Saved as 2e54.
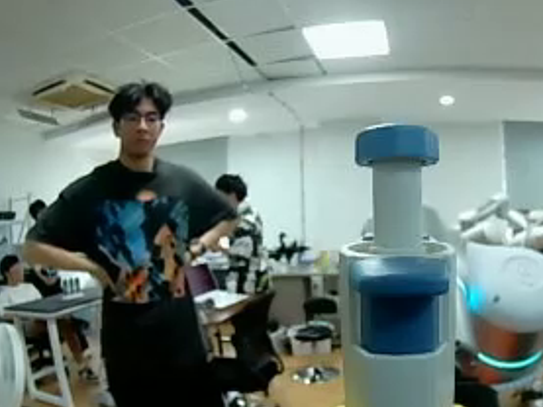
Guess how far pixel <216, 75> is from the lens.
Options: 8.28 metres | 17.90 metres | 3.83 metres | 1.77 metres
3.83 metres
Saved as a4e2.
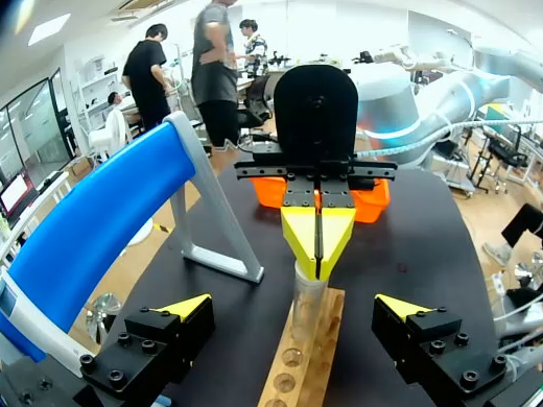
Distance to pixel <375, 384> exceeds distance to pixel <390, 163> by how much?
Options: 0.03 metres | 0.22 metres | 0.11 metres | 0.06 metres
0.03 metres
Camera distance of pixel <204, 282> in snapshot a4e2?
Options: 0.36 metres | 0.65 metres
0.36 metres
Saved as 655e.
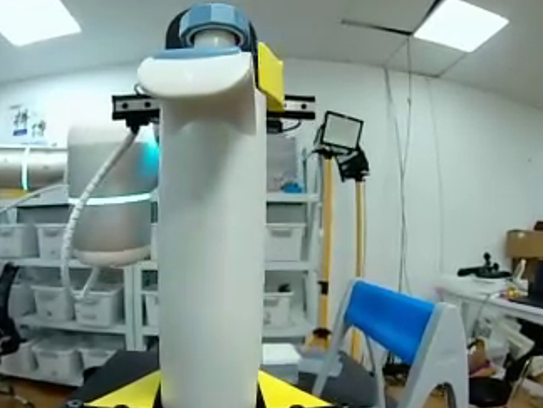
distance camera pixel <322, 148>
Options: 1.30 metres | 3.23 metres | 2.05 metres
2.05 metres
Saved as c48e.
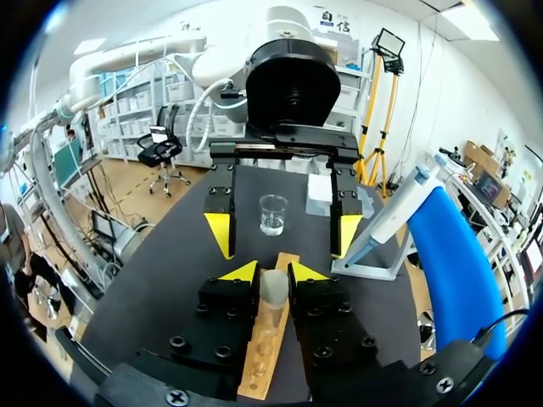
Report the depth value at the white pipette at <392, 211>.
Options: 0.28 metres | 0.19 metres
0.19 metres
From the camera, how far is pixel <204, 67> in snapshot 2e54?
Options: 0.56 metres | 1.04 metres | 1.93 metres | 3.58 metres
3.58 metres
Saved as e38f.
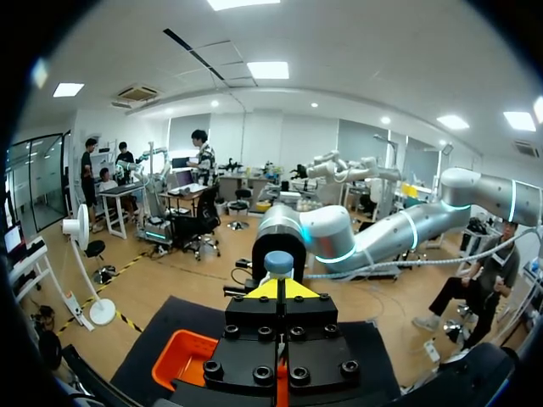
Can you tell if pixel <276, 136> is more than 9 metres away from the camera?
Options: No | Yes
No
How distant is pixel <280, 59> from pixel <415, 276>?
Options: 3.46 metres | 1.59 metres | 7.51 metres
3.46 metres
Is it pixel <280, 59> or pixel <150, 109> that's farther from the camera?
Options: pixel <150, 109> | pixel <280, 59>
pixel <150, 109>
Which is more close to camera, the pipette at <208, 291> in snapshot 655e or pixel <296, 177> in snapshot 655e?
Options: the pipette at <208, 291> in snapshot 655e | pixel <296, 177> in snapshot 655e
the pipette at <208, 291> in snapshot 655e
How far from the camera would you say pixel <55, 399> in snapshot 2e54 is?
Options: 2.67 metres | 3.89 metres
2.67 metres
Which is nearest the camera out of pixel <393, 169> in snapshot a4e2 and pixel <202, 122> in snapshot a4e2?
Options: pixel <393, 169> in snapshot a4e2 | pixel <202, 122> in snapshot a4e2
pixel <393, 169> in snapshot a4e2
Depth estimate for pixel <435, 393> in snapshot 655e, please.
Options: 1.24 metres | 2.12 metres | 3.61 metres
2.12 metres
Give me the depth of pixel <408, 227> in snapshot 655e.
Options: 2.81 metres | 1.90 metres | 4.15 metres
2.81 metres
